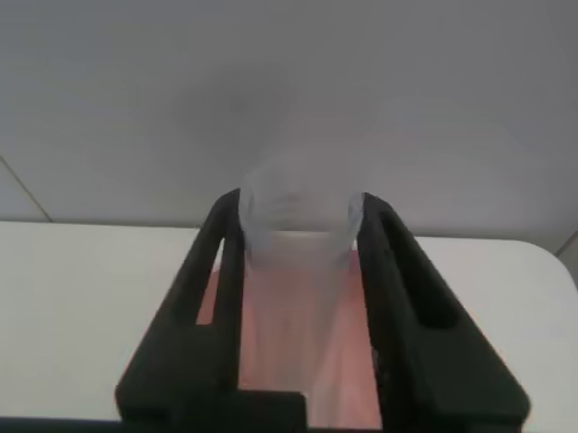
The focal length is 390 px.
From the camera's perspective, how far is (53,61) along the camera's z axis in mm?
198

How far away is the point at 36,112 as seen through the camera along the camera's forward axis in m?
0.22

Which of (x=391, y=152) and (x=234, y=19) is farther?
(x=391, y=152)

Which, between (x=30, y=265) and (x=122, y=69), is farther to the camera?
(x=30, y=265)

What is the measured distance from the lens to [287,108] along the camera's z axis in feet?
0.71

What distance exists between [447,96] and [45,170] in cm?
26.0

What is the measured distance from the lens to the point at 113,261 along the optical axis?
0.28 m

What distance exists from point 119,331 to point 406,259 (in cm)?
21.4

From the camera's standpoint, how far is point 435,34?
182mm

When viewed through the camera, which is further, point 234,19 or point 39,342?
point 39,342

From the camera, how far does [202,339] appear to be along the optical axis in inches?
2.95

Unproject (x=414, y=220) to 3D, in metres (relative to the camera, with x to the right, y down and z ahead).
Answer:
(0.089, 0.003, 0.284)

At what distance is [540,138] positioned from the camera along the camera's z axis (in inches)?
8.92

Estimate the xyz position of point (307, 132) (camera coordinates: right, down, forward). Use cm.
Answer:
(1.1, -4.9, 22.9)

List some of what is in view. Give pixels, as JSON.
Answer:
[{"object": "empty clear test tube", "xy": [302, 235]}]

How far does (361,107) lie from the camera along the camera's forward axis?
214 millimetres

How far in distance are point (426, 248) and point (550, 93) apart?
4.87 inches
